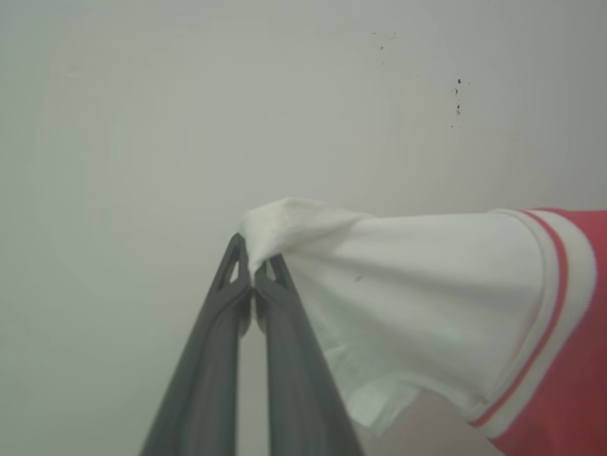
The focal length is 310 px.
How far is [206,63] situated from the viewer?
0.350 meters

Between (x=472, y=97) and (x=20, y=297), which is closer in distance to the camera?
(x=20, y=297)

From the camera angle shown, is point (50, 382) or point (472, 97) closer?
point (50, 382)

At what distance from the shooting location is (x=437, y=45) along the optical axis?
40.0cm

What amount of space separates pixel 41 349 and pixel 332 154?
0.380 m

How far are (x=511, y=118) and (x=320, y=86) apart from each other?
0.727 feet

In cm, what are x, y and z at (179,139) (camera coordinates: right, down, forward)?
(-15.1, -10.8, 35.8)

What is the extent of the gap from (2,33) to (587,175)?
27.05 inches

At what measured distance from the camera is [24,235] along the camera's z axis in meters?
0.300

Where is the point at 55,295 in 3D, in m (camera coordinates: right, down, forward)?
(-0.262, 0.072, 0.299)

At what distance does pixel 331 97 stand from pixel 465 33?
22.2 cm

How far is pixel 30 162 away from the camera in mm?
321

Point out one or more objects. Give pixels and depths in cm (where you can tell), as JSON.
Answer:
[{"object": "garment", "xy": [420, 297]}, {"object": "pale plain wall", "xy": [54, 159], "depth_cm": 32.9}]

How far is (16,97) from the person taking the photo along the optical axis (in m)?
0.309

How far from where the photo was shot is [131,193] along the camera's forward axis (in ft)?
1.161

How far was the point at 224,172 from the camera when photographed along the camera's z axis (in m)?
0.353

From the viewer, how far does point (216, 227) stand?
0.344m
